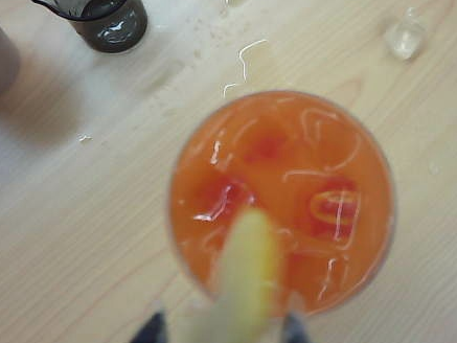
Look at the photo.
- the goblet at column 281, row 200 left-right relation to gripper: Right.
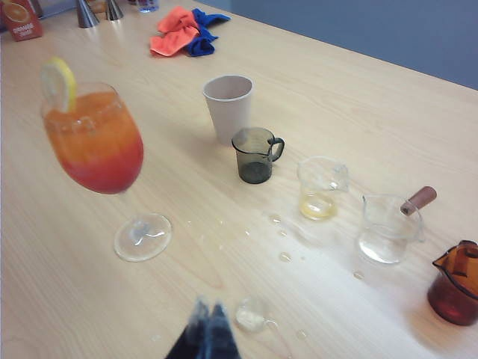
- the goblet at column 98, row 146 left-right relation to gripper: Left.
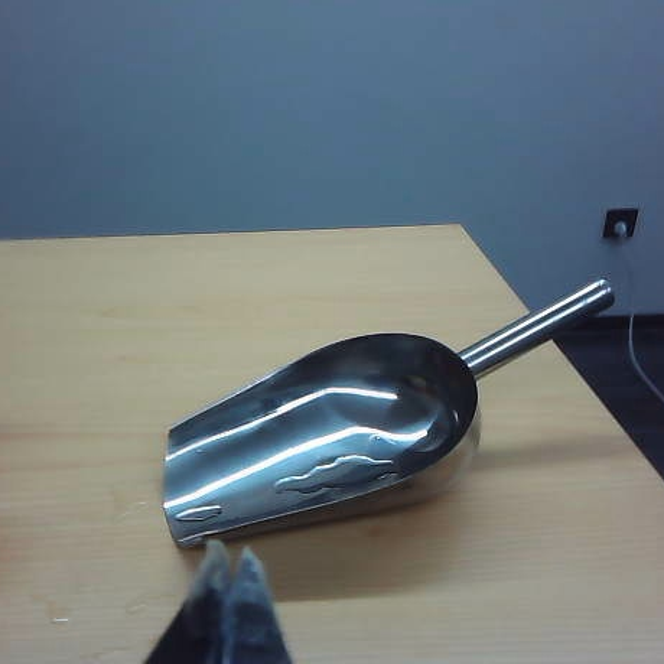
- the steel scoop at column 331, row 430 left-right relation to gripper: Right.
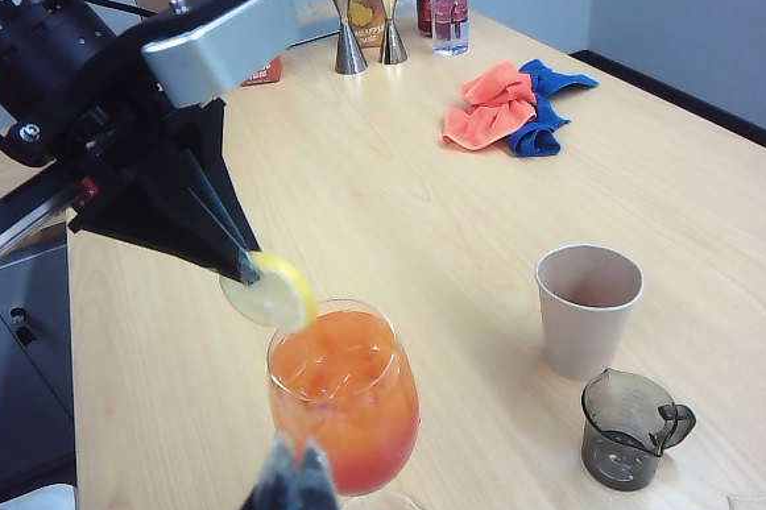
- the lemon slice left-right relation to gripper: Left.
